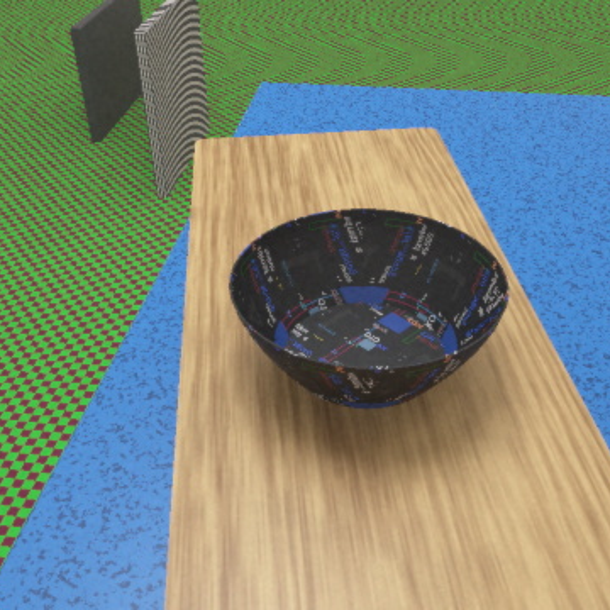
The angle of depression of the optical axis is 37 degrees.
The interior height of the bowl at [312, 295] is 56mm.
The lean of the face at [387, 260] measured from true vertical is 30 degrees.
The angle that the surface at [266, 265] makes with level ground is 65 degrees.
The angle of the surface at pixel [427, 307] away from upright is 35 degrees.
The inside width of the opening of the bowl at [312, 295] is 161mm.
